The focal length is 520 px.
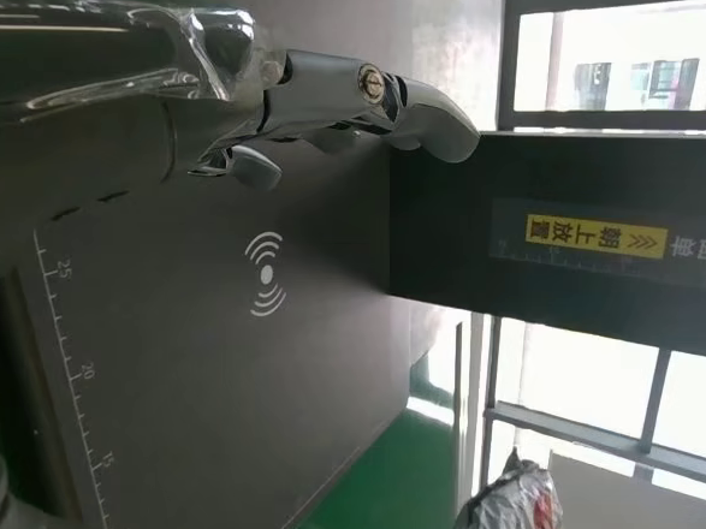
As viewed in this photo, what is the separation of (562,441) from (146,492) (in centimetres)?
393.2

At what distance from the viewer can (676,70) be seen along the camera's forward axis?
2.976 m

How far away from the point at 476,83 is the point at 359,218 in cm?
34.0

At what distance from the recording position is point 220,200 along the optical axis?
0.911ft

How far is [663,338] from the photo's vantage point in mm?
376

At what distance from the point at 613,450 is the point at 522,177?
12.108 ft

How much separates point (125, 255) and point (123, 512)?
0.425 ft

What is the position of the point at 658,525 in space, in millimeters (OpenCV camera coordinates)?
(2013, 1726, 3404)

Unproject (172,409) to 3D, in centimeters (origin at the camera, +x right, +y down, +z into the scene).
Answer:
(-9.5, 7.6, 27.0)

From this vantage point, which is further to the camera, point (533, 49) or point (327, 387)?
point (533, 49)

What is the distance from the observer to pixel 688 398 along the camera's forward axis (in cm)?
319.5

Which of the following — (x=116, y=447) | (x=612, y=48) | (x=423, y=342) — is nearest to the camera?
(x=116, y=447)

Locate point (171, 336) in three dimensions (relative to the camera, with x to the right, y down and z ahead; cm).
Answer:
(-9.2, 3.6, 26.2)

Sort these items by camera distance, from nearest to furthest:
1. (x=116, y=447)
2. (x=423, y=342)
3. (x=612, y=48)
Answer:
(x=116, y=447) < (x=423, y=342) < (x=612, y=48)

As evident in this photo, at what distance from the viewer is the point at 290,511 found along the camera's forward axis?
1.334ft

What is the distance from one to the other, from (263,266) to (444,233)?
0.584ft

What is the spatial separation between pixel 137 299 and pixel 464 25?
0.494m

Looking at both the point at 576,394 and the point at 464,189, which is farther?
the point at 576,394

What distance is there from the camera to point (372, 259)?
0.452m

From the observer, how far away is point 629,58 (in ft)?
10.080

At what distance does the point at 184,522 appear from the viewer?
294mm

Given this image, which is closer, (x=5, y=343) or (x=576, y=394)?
(x=5, y=343)

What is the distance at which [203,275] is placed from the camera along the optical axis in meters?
0.276
